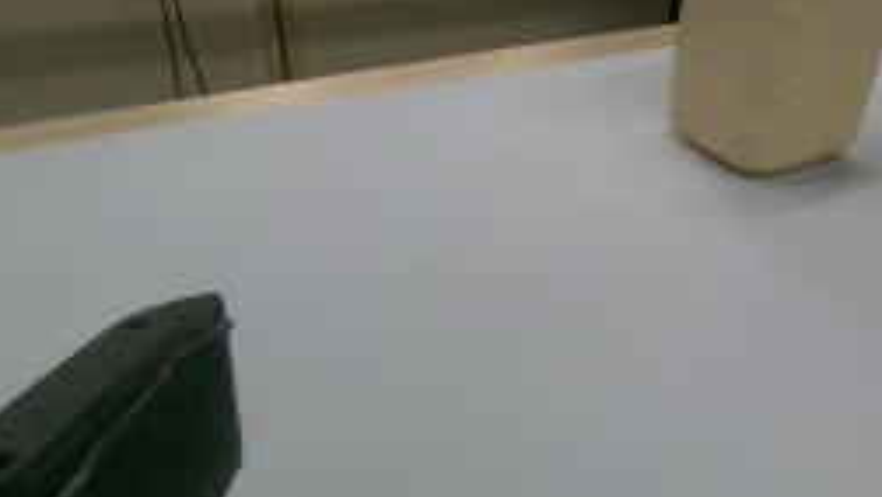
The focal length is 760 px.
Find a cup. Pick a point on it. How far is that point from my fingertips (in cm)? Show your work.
Where the fingertips would meet: pixel (573, 324), depth ≈ 11.4 cm
Cup: pixel (789, 12), depth ≈ 33.4 cm
Ahead = object depth − fingertip depth = 33.4 − 11.4 = 22.0 cm
Right of the fingertips ≈ 11.4 cm
Down from the fingertips ≈ -12.3 cm
Total distance = √(ahead² + right² + down²) = √(22.0² + 11.4² + (-12.3)²) = 27.7 cm
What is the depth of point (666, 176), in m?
0.385
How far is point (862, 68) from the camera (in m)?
0.367
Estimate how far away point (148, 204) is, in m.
0.348
